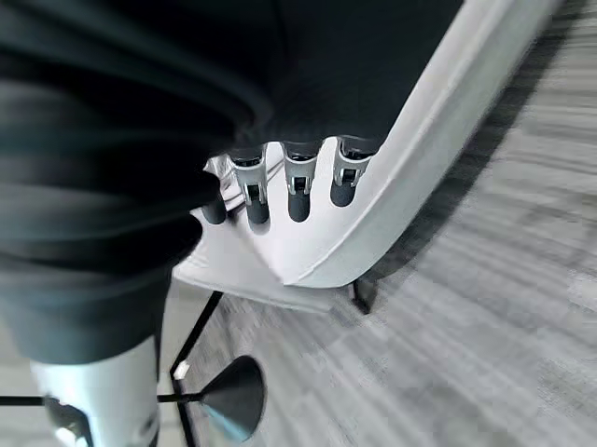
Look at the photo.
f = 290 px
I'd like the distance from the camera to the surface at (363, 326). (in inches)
The camera is 32.9 in from the surface at (363, 326).
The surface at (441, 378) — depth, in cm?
Roughly 69.2 cm from the viewpoint.
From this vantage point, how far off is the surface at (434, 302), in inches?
Roughly 29.1 in.
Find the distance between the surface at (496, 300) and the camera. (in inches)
Approximately 25.7 in.
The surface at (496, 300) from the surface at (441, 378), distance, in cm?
Close to 22.0 cm.
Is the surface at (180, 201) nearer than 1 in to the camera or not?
no
